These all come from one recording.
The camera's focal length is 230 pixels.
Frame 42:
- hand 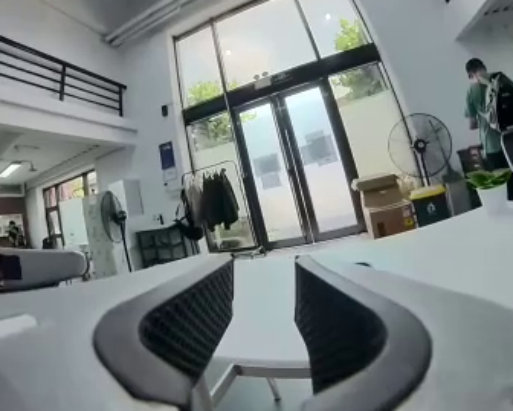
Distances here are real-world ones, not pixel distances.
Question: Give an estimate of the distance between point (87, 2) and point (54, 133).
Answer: Just about 2.84 m.

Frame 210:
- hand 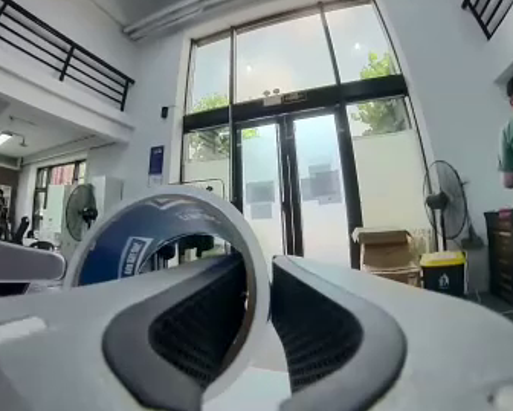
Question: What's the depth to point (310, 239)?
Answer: About 2.90 m from the camera.

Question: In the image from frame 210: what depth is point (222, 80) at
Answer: I'd estimate 3.37 m.

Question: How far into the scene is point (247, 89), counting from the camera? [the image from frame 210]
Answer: Roughly 3.24 m from the viewpoint.

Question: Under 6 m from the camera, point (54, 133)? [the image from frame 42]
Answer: Yes

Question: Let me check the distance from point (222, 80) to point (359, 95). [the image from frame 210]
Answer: Close to 2.19 m.

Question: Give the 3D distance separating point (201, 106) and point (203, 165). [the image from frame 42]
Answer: Just about 1.04 m.

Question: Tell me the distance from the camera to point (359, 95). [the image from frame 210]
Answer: Roughly 2.61 m from the viewpoint.

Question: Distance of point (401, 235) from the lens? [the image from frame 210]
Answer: 2.10 m.

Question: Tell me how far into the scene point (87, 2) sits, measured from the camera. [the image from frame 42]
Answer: Approximately 2.73 m.

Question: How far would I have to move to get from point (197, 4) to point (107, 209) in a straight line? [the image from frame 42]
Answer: Best guess: 4.09 m.

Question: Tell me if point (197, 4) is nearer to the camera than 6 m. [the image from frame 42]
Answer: Yes

